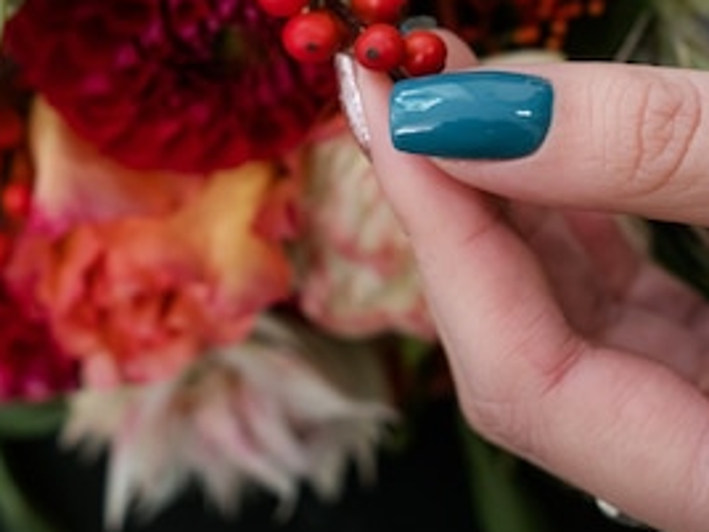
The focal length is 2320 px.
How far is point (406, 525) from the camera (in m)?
0.430
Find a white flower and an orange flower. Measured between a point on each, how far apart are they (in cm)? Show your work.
White flower: pixel (239, 422), depth: about 36.2 cm
Orange flower: pixel (146, 255), depth: about 31.7 cm
Gap in the image plane: about 3.3 cm
Depth gap = 36.2 - 31.7 = 4.5 cm
Straight-line distance = sqrt(gap in the image plane^2 + depth gap^2) = sqrt(3.3^2 + 4.5^2) = 5.6 cm
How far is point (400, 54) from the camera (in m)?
0.266
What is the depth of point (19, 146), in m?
0.326
